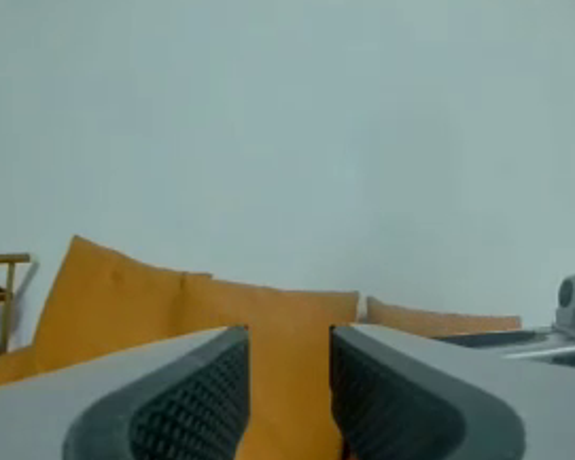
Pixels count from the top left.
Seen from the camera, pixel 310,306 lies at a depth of 68.2 cm.
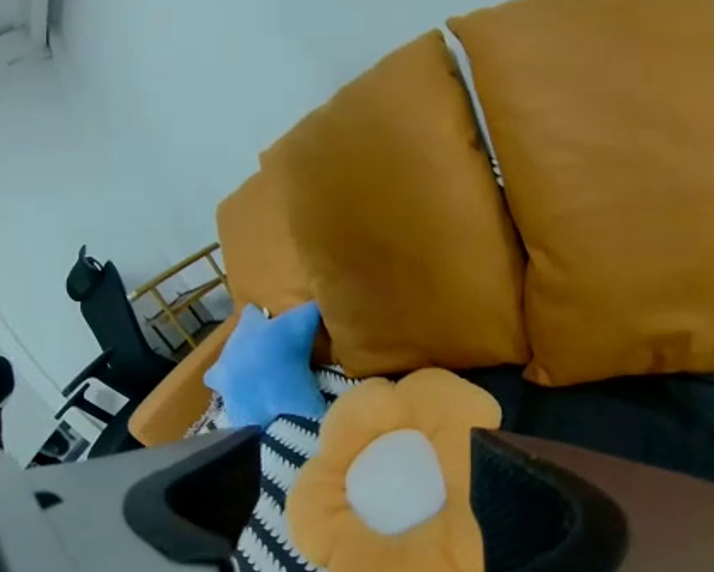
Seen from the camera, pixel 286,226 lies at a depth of 51.1 cm.
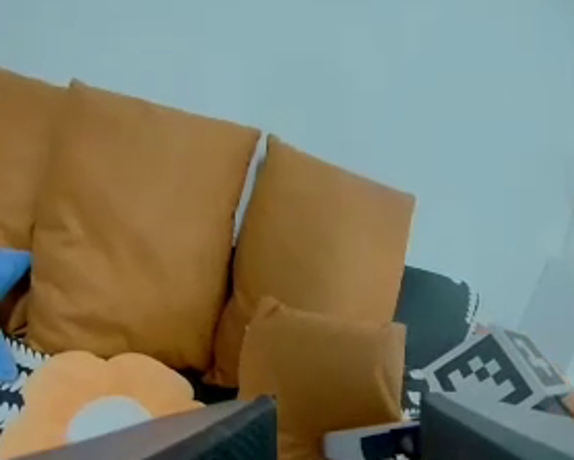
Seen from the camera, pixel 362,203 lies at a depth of 67.0 cm.
